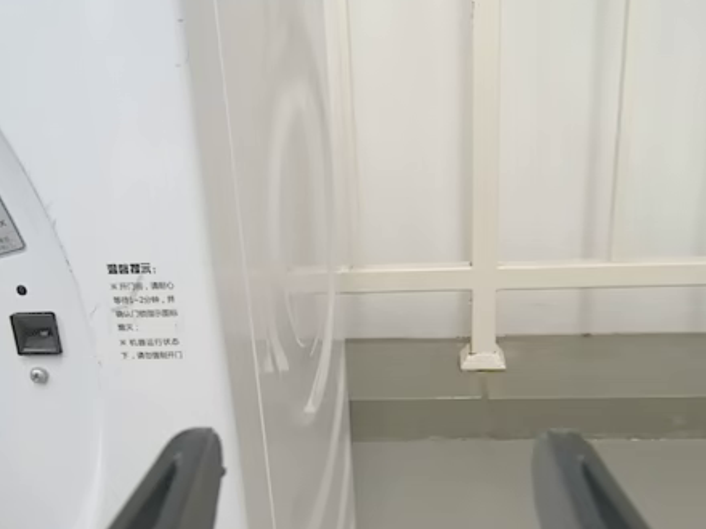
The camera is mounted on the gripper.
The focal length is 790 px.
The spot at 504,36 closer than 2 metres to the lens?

yes

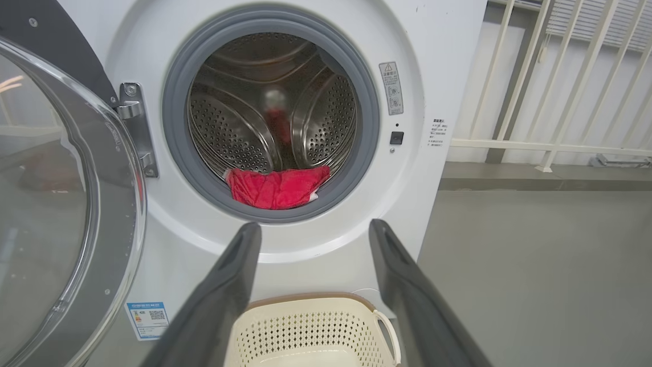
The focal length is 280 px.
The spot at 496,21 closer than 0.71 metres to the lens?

no

